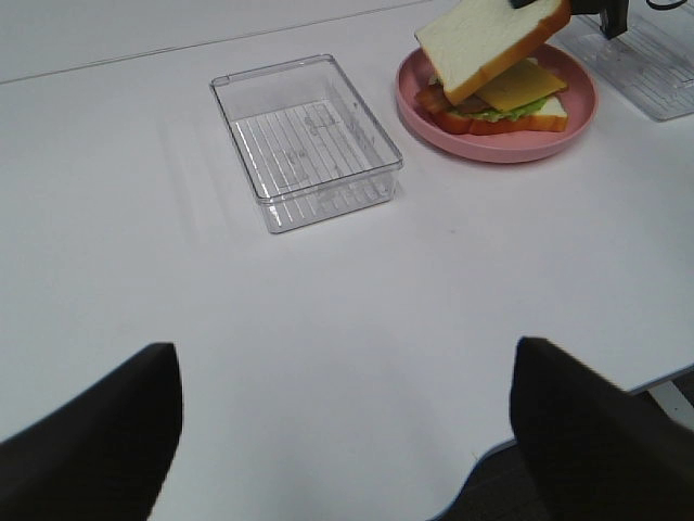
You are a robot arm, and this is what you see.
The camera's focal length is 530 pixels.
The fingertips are 24 cm off the table.
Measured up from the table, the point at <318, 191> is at 4 cm.
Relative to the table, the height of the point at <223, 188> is 0 cm.
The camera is 36 cm above the table.
